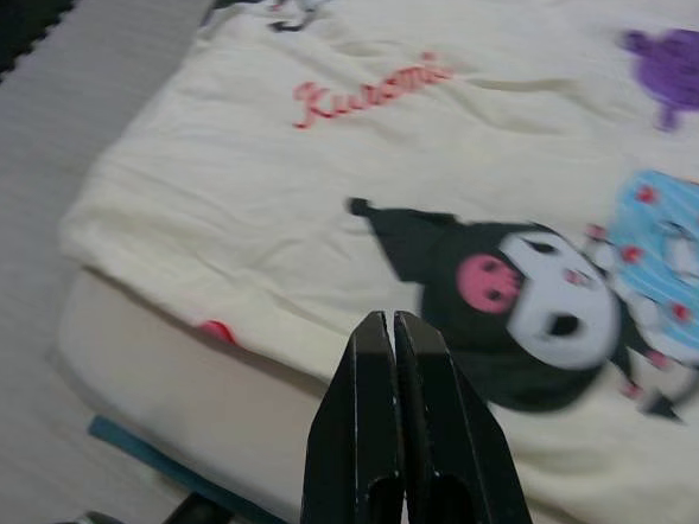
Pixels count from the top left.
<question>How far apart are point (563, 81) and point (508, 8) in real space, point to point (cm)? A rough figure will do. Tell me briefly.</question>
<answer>The 3D distance between point (563, 81) and point (508, 8) comes to 9 cm.</answer>
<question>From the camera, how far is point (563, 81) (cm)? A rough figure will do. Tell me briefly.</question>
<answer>From the viewpoint of this photo, point (563, 81) is 41 cm away.</answer>
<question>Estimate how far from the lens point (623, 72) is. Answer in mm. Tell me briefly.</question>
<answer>From the lens, point (623, 72) is about 413 mm away.</answer>
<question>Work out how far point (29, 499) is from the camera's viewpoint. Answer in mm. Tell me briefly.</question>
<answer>Point (29, 499) has a depth from the camera of 772 mm.</answer>
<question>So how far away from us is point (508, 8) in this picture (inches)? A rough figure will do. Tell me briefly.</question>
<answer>From where the picture was taken, point (508, 8) is about 18 in away.</answer>
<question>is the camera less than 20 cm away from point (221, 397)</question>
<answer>No.</answer>
